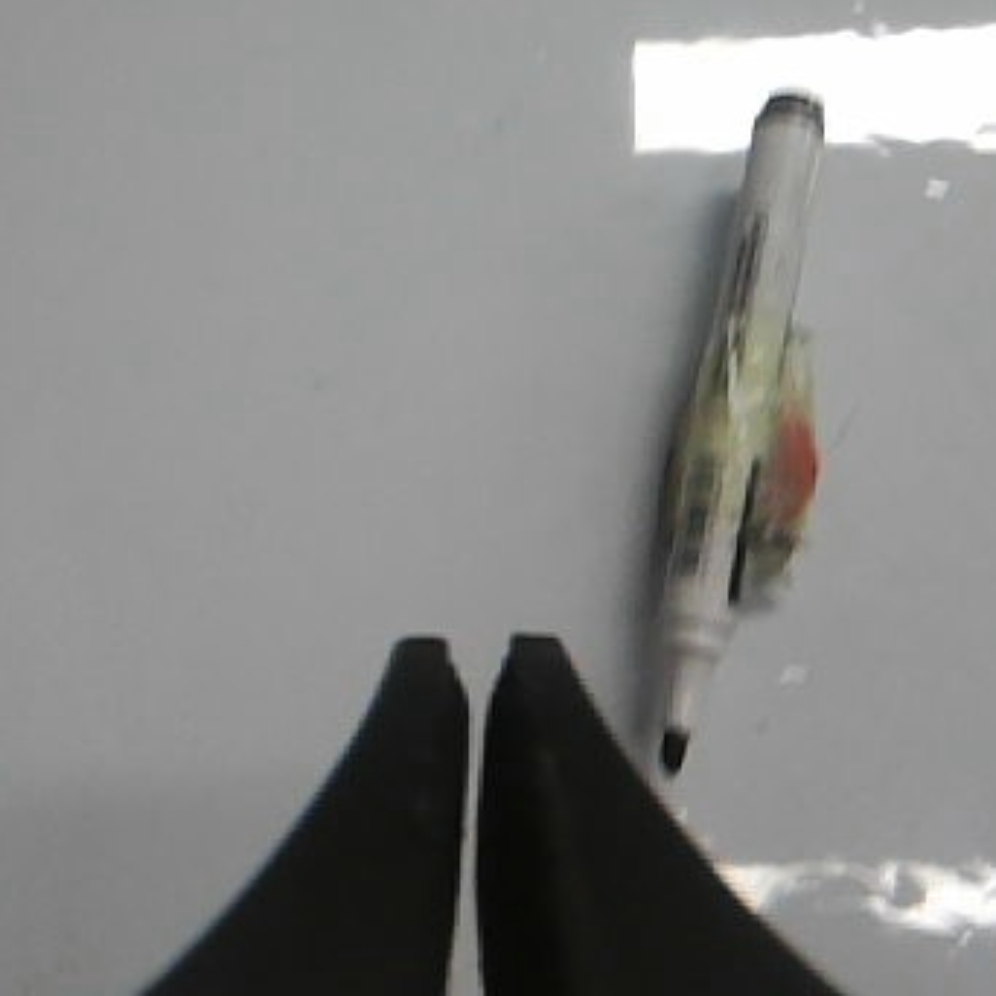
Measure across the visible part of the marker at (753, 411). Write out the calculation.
Actual size ≈ 12.8 cm
Edges: (698, 716), (811, 97)
Apparent size = √((811 - 698)² + (716 - 97)²) = 629 px
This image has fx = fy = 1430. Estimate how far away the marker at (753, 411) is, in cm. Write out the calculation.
Depth = focal length · actual size / apparent size = 1430 · 12.8 / 629 = 29.1 cm
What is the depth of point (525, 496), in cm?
30.1
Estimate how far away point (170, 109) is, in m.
0.332
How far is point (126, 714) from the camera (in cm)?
28.4
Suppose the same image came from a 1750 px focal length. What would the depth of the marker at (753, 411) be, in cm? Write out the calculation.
Depth = focal length · actual size / apparent size = 1750 · 12.8 / 629 = 35.6 cm
